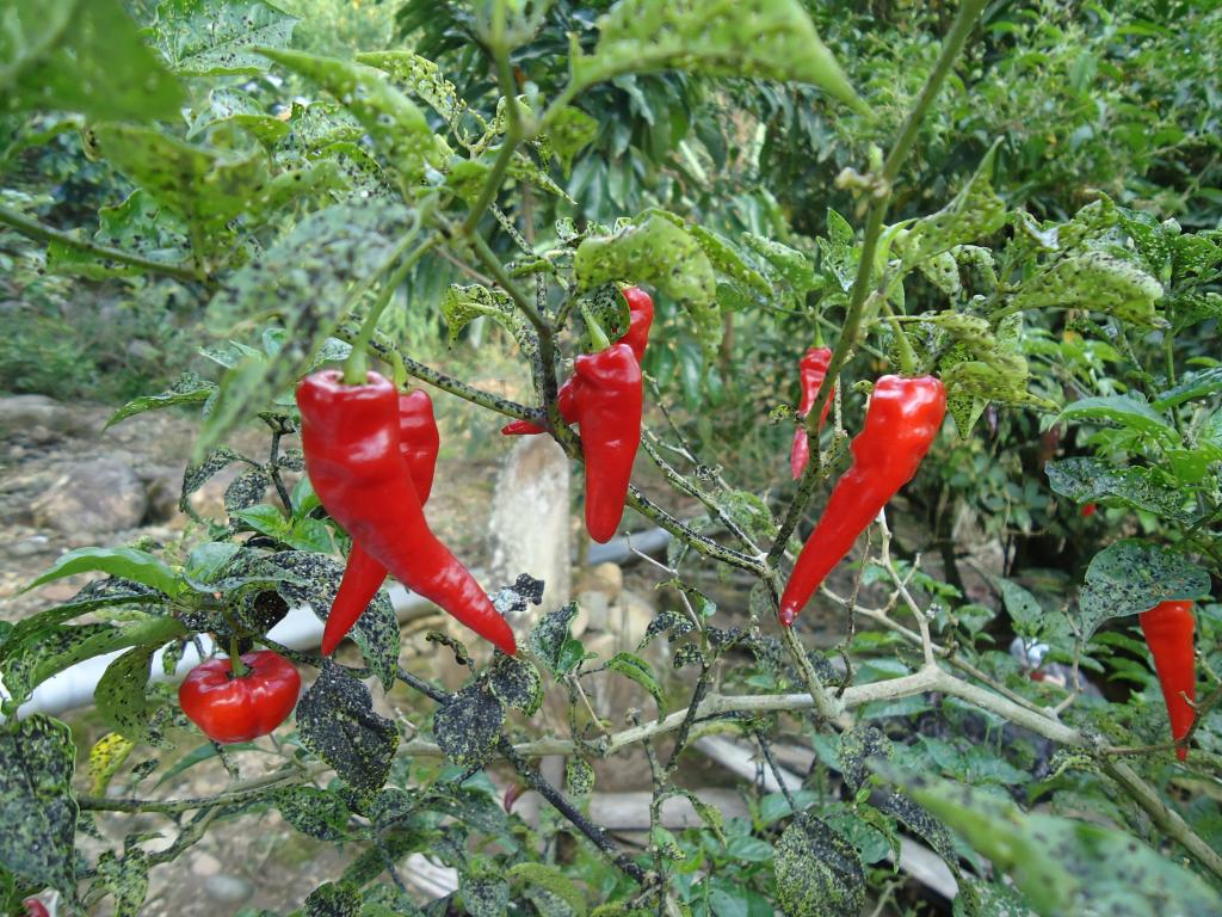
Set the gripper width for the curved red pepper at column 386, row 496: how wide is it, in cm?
2.8 centimetres
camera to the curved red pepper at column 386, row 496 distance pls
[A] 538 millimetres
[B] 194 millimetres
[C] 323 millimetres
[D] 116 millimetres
C
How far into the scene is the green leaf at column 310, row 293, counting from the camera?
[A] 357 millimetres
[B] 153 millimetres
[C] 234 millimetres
C
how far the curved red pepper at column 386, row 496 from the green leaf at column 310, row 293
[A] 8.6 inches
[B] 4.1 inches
B
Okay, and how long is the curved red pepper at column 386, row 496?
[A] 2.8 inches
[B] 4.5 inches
B
